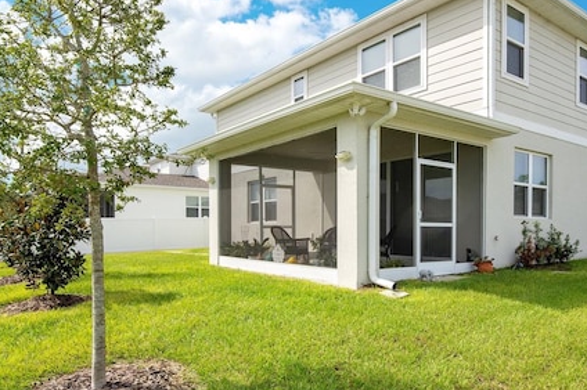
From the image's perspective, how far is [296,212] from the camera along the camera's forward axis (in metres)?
8.49

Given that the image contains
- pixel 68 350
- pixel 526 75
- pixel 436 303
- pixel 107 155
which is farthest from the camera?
pixel 526 75

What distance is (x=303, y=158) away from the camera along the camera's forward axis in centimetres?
831

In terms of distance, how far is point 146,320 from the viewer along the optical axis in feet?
18.3

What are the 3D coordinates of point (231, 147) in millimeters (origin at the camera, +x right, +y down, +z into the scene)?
(-1384, -1117, 10471)

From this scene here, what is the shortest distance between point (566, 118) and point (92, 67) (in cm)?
1028

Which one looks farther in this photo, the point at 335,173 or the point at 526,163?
the point at 526,163

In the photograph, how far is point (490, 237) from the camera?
8465mm

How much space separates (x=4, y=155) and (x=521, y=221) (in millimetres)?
8922

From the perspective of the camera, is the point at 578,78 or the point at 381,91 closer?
the point at 381,91

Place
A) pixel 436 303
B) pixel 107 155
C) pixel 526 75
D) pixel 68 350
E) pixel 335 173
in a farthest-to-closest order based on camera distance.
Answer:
pixel 526 75
pixel 335 173
pixel 436 303
pixel 68 350
pixel 107 155

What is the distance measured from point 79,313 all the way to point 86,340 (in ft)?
4.46

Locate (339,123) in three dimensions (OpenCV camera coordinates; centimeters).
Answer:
(76, -116, 718)

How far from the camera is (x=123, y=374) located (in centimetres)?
397

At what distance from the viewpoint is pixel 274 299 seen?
21.0 feet

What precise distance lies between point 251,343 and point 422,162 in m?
4.55

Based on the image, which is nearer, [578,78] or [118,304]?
[118,304]

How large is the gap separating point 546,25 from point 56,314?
1053cm

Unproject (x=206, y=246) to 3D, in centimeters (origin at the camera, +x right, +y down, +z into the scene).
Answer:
(-332, 198, 1829)

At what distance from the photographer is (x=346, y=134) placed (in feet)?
23.0

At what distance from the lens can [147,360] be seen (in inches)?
170

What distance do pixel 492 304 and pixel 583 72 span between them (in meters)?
7.92

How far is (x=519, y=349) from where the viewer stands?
421 cm
